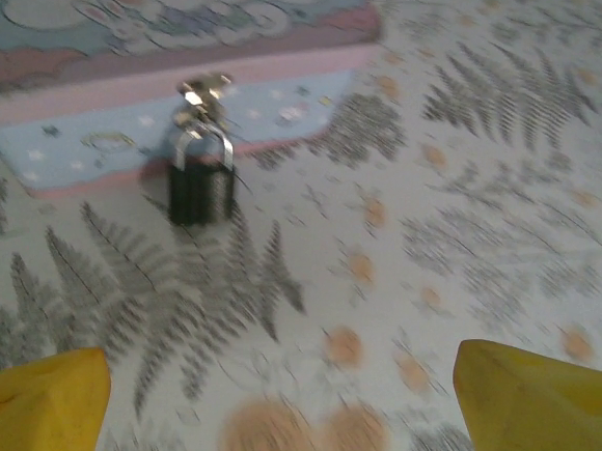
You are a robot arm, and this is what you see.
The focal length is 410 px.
Going sideways, which direction moves the gripper away from the pastel cartoon tin at (157, 72): right or left?
right
Quick check: is the end effector to the left of the tiny black padlock at (199, 182)? (yes/no)
no
Which way does the tiny black padlock at (199, 182) have to go in the picture to reach the pastel cartoon tin at (157, 72)? Up or down?
up
Does a 40 mm forward stroke of the gripper carry the fingertips past the pastel cartoon tin at (157, 72)? (yes/no)
no
